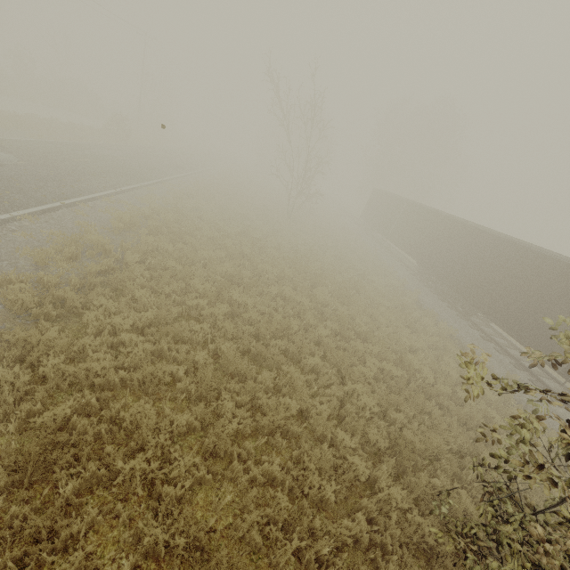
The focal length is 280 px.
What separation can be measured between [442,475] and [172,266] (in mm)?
9994

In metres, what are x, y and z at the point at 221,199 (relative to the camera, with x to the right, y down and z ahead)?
(-4.83, -6.45, 21.61)

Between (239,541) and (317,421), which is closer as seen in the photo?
(239,541)

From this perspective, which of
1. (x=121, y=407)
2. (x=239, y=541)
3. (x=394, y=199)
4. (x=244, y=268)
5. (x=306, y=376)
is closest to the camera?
(x=239, y=541)

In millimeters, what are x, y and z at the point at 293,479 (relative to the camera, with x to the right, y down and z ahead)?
(158, 3638, 5328)

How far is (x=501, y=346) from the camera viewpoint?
1402 cm

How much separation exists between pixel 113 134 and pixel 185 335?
105 ft

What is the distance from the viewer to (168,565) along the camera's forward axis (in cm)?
378

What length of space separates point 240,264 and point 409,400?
28.5 ft

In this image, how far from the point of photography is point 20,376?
5.00 metres

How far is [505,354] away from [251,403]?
44.1 feet

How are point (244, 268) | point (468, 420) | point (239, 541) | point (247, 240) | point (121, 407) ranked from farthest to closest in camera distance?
point (247, 240), point (244, 268), point (468, 420), point (121, 407), point (239, 541)

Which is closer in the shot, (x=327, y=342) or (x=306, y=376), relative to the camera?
(x=306, y=376)

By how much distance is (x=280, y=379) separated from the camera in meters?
7.44

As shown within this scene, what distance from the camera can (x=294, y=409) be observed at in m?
6.20

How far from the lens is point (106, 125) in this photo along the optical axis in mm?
29250

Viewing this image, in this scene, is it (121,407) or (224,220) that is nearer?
(121,407)

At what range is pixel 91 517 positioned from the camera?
12.4 ft

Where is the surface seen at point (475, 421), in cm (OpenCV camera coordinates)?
(555, 399, 831)
